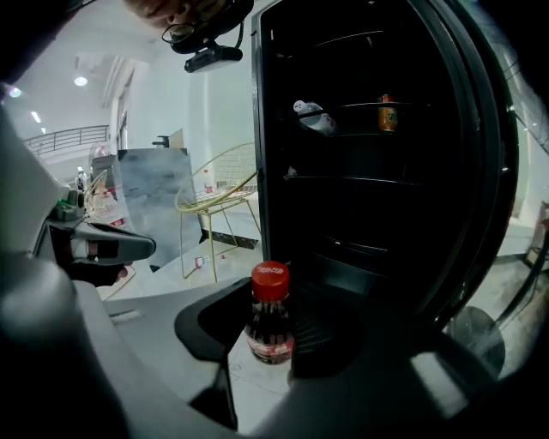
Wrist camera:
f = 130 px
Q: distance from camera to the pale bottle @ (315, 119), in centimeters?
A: 28.4 centimeters
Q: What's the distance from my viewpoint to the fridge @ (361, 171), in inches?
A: 14.5 inches
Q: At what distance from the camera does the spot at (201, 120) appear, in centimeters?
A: 87.6 centimeters
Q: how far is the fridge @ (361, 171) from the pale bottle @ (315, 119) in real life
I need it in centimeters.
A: 23.1 centimeters
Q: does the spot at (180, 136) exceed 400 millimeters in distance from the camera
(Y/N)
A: Y
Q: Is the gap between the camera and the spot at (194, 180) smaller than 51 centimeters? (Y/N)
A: N
